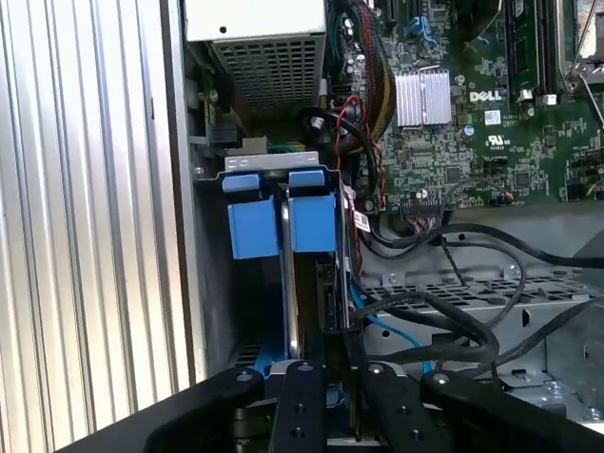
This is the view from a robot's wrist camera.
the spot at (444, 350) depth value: 18 cm
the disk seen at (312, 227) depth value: 18 cm
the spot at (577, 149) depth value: 31 cm
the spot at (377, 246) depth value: 32 cm
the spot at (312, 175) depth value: 17 cm
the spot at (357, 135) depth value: 24 cm
